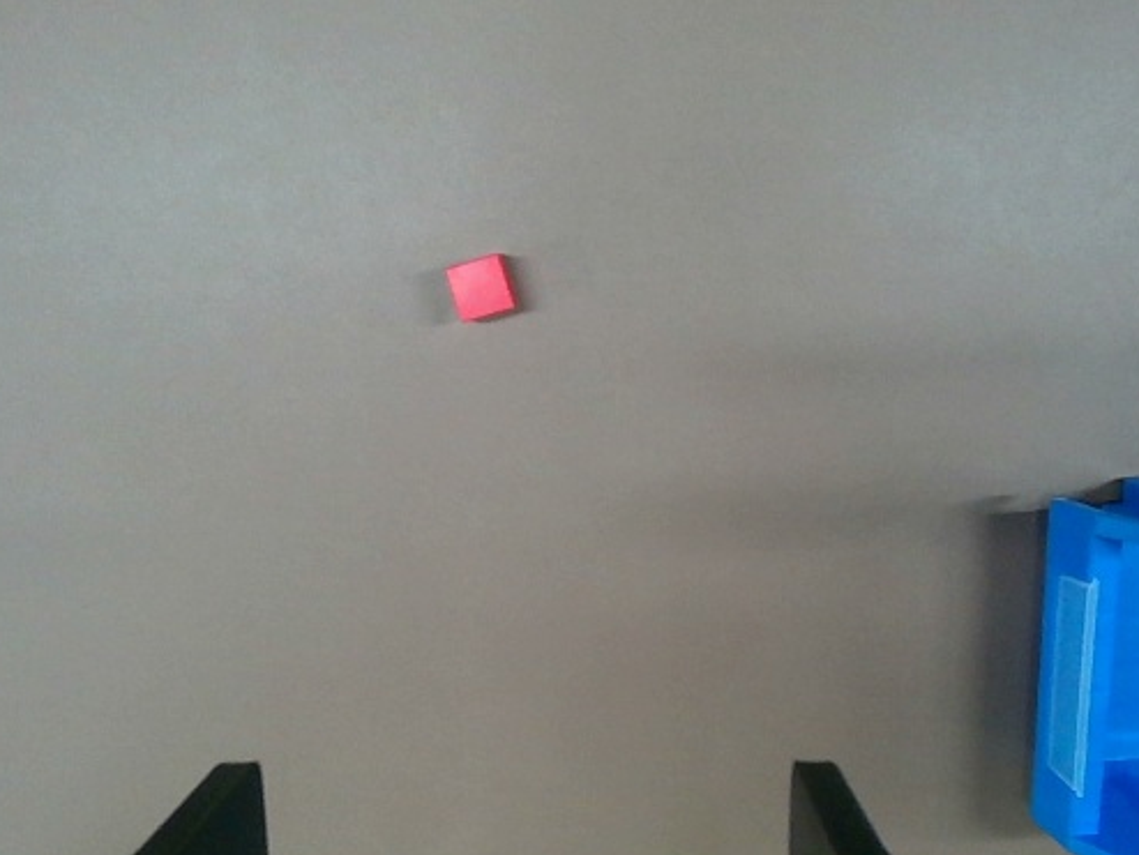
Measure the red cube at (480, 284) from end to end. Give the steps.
True span ≈ 3.7 cm
Opposite edges: (473, 259), (489, 317)
Span in the image = √((489 - 473)² + (317 - 259)²) = 60 px
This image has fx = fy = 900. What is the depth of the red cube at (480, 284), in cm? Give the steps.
Distance = focal length × true span / span in the image = 900 × 3.7 / 60 = 55.5 cm
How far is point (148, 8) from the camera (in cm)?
55.2
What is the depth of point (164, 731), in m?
0.665
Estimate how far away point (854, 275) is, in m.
0.590
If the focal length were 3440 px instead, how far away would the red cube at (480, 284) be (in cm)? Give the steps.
Distance = focal length × true span / span in the image = 3440 × 3.7 / 60 = 212.1 cm
